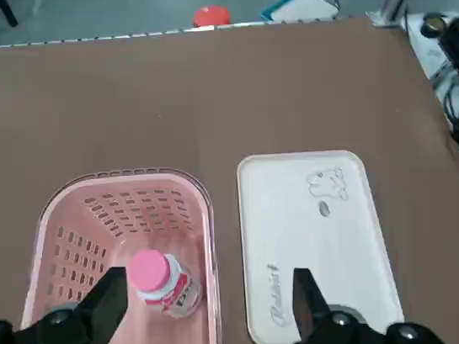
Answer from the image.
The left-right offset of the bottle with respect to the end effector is 5.5 centimetres left.
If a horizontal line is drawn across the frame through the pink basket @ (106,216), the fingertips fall below it.
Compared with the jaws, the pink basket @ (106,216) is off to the left.
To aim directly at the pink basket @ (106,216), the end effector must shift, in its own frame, down.
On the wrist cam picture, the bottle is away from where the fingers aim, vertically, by 9.2 centimetres down.
